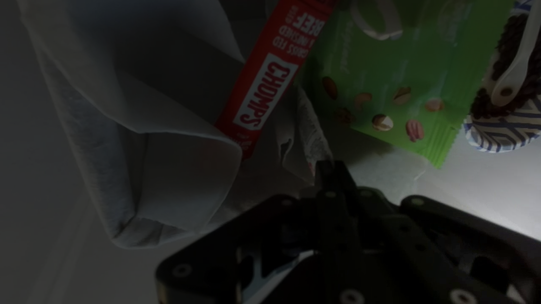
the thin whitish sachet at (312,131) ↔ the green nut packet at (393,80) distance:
5.0 cm
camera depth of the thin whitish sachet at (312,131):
17.5 cm
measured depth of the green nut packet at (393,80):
15.9 cm
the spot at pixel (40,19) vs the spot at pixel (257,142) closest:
the spot at pixel (40,19)
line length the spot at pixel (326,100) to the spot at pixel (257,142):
5.0 cm
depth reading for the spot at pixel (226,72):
20.0 cm
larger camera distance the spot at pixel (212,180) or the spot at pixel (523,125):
the spot at pixel (523,125)
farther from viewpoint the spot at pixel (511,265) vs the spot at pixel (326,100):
the spot at pixel (326,100)
